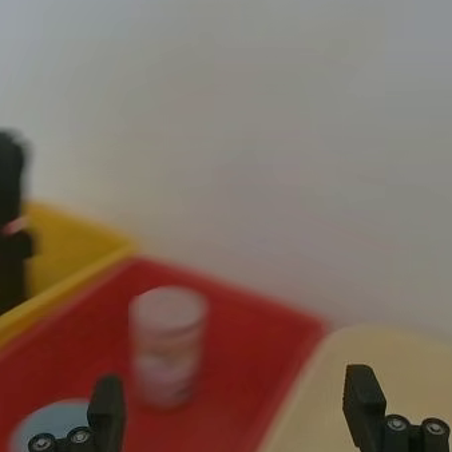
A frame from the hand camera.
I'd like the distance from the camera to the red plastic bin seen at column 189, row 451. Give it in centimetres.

Estimated at 36.5 cm.

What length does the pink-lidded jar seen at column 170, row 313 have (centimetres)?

Approximately 8.9 cm.

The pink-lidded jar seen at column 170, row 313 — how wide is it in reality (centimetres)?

Around 4.9 cm, I'd say.

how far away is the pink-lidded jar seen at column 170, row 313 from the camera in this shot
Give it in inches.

That's 14.3 in.

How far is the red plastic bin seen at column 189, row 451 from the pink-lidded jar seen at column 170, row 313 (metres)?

roughly 0.097 m

